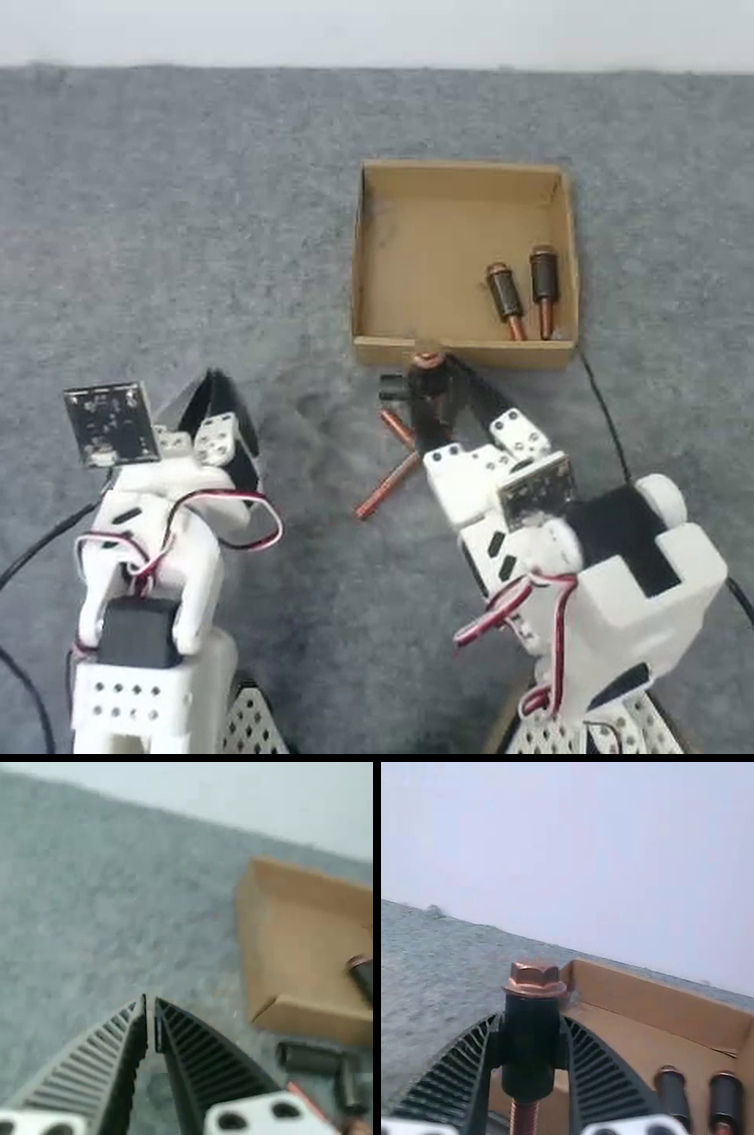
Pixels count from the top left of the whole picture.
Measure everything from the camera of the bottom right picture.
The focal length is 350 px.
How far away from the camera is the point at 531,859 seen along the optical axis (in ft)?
1.539

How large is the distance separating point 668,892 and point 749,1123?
276 millimetres

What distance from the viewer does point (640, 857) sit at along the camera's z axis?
0.421 m

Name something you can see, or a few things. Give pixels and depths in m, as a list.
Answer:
- copper bolt [534, 978]: 0.112 m
- dark sleeve [530, 1049]: 0.114 m

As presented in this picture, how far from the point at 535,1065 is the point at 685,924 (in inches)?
13.71

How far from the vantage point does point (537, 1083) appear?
0.386 ft

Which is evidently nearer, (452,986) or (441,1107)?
(441,1107)

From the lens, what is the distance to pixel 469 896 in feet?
1.705

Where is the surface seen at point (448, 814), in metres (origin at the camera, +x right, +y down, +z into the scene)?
(-0.170, -0.191, 0.496)

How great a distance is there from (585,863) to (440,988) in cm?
23.6

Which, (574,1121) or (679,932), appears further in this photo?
(679,932)

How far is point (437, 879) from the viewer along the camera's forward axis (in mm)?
532

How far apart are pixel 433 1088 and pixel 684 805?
1.298 ft

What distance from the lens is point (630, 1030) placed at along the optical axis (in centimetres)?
29.9

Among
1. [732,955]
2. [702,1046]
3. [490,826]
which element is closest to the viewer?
[702,1046]

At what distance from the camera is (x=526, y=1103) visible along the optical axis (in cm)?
12.2

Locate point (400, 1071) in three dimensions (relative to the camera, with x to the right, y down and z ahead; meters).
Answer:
(-0.107, 0.079, 0.221)

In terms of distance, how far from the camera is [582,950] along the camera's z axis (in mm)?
477
